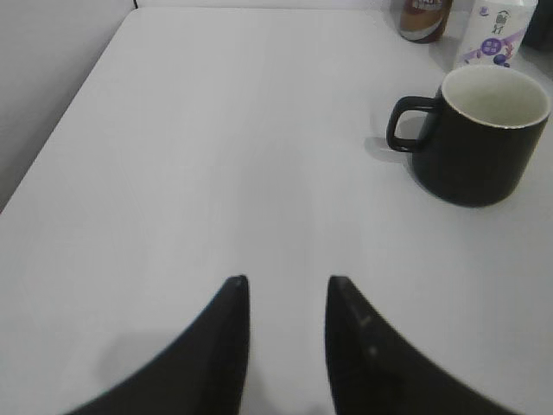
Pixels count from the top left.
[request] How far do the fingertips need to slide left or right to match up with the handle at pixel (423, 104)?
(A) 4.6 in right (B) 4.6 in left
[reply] (A)
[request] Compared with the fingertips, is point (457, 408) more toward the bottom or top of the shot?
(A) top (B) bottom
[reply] (B)
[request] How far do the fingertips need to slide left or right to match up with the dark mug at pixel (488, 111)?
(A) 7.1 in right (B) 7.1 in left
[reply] (A)
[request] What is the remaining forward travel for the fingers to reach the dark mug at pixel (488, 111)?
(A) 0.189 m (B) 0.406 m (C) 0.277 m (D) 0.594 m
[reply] (C)
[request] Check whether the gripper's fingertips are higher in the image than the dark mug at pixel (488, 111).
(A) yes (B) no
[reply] (B)
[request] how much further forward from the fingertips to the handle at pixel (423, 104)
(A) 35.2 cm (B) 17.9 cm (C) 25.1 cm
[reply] (C)
